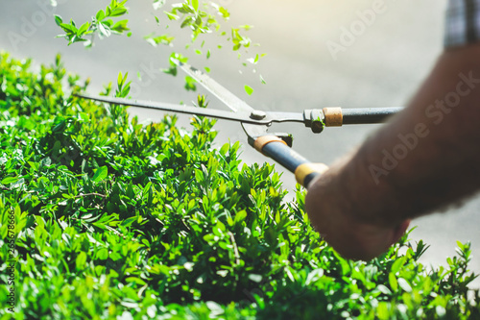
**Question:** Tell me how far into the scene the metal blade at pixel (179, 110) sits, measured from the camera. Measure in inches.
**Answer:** 26.8 inches

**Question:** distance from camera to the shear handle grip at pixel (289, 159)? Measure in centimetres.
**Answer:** 55.2 centimetres

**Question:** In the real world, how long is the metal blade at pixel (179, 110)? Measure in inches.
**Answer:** 9.6 inches

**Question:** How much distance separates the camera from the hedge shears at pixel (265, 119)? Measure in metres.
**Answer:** 0.683 metres

